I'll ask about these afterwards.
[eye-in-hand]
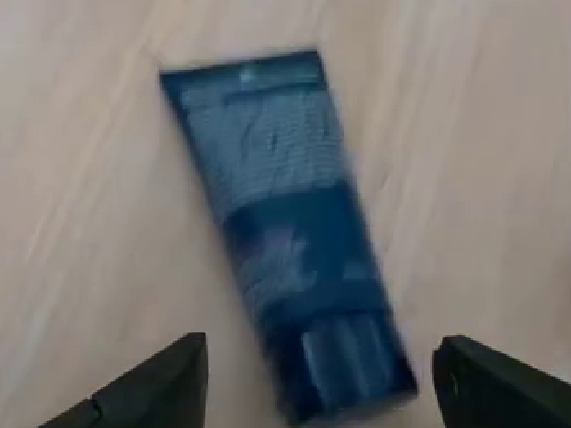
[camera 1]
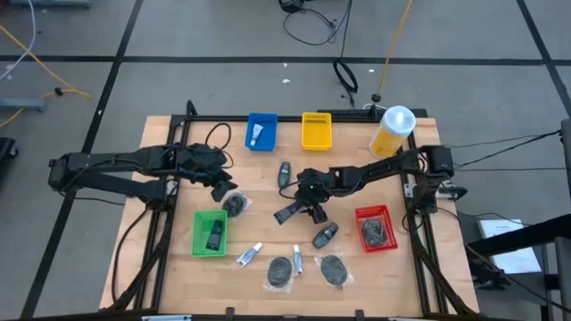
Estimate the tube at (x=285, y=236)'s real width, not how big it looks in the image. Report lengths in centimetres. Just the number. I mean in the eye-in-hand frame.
3
